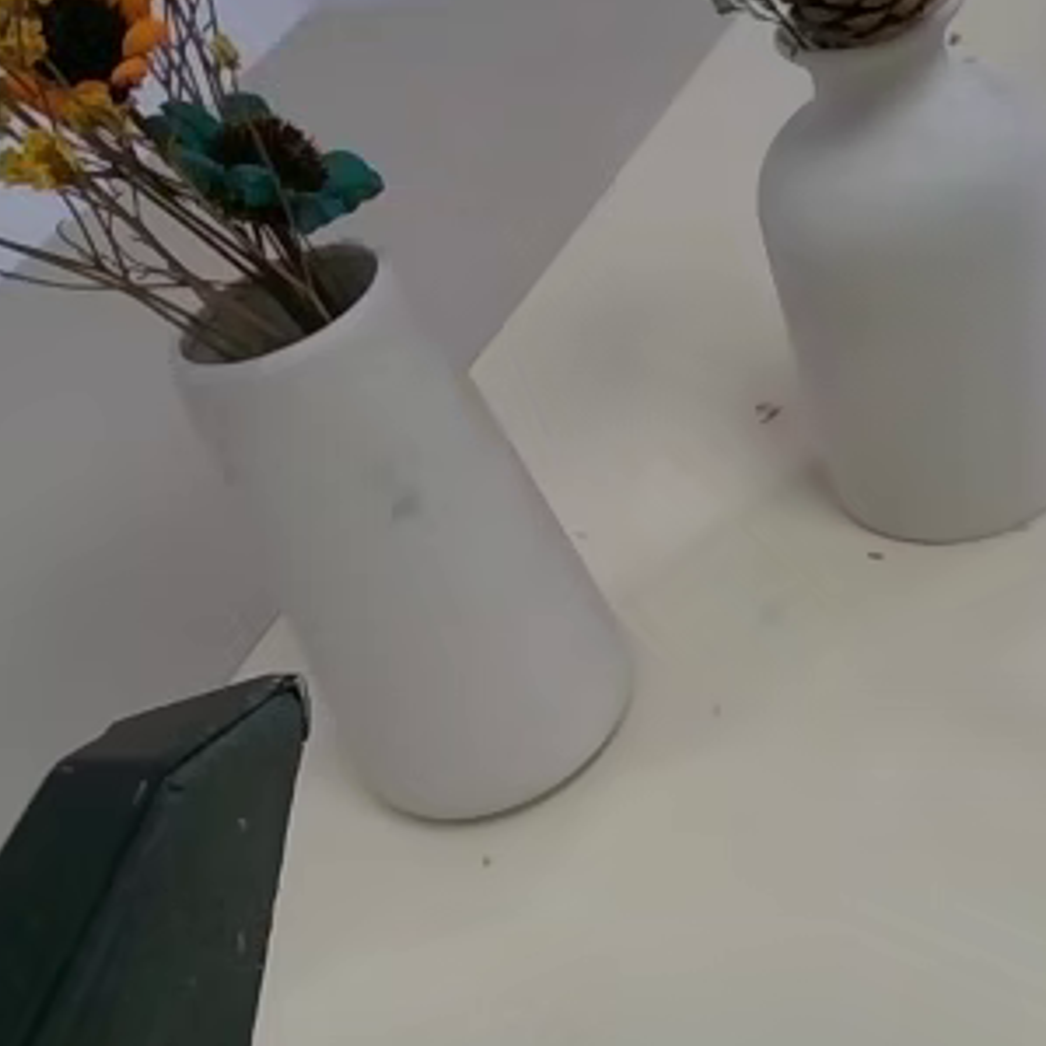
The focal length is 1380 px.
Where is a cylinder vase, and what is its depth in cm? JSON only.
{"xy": [414, 592], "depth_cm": 31.4}
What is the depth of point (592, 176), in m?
0.628
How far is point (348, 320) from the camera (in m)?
0.281
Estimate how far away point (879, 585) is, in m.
0.379
